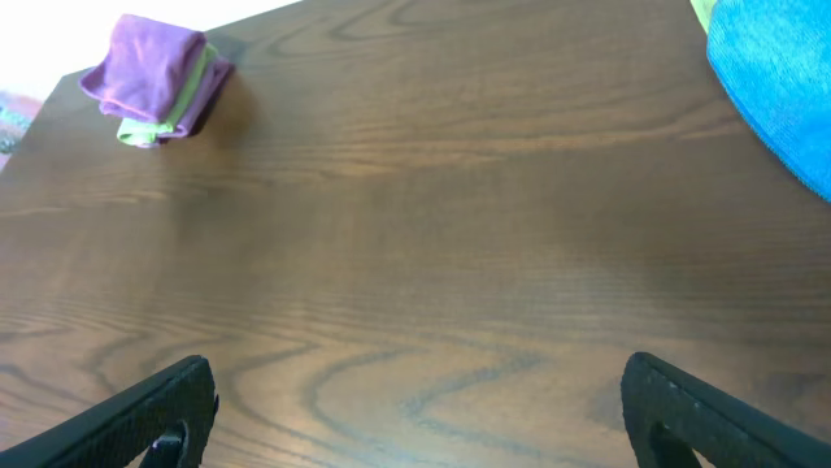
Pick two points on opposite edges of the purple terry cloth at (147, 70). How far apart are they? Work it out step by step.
Physical span: about 11.0 cm
Edge pixels: (109, 50), (179, 87)
Span in pixels = sqrt((179 - 109)^2 + (87 - 50)^2) = 79 px
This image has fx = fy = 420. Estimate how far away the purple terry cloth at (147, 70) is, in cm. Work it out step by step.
Distance from the camera = focal length * physical span / span in pixels = 420 * 11.0 / 79 = 58.5 cm
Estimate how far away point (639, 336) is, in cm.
28.9
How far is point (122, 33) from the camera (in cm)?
56.6
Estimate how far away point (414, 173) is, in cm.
42.3
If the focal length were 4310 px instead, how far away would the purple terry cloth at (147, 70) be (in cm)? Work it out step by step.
Distance from the camera = focal length * physical span / span in pixels = 4310 * 11.0 / 79 = 600.1 cm
